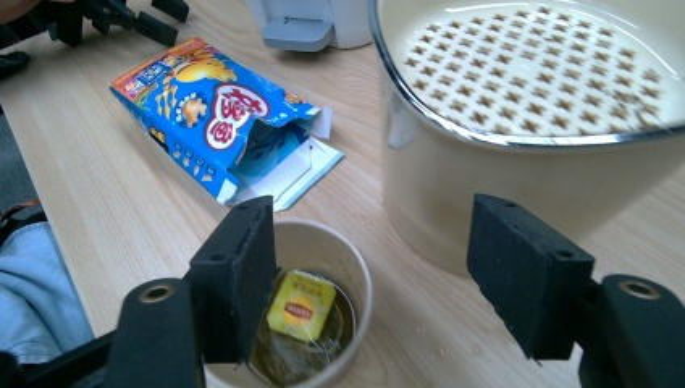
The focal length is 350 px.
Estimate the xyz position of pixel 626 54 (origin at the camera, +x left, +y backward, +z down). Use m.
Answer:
(-0.135, -0.166, -0.066)

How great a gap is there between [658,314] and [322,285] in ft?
0.473

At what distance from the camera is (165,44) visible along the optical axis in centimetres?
39.1

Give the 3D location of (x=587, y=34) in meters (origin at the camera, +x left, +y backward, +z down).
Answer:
(-0.126, -0.178, -0.081)

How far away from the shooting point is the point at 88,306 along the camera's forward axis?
23.2cm

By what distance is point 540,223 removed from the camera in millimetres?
83

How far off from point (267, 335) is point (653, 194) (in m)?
0.265

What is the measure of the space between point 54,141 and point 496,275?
0.402 meters

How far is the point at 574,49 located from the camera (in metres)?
0.173

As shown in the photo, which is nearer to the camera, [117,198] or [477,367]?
[477,367]

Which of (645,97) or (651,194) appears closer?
(645,97)

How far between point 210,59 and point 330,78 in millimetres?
110

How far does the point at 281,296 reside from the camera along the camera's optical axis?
183 millimetres

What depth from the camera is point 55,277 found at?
0.913 feet

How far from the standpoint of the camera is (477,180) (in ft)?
0.427

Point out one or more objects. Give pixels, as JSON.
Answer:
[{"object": "paper cup", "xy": [359, 286]}]

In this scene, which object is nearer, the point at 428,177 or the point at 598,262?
the point at 428,177

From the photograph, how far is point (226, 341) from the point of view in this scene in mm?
70
